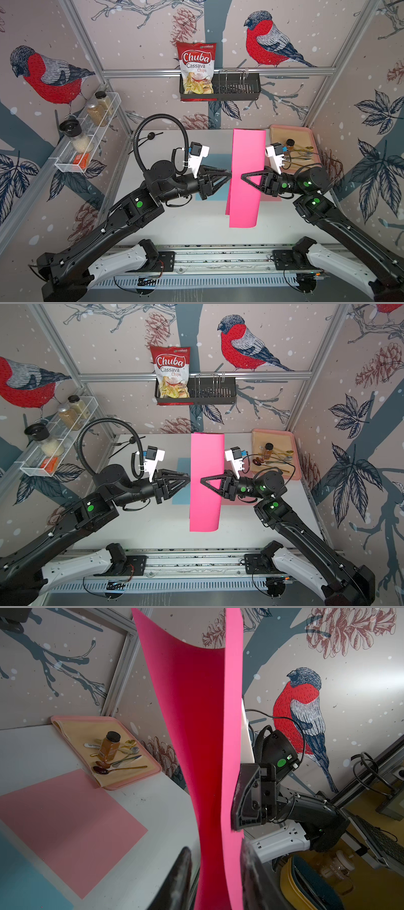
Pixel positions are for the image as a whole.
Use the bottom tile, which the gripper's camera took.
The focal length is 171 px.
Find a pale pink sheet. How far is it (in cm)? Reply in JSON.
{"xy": [61, 825], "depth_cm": 42.1}
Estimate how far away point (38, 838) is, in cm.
37.8
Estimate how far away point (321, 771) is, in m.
0.654
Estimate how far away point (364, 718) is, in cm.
57.1
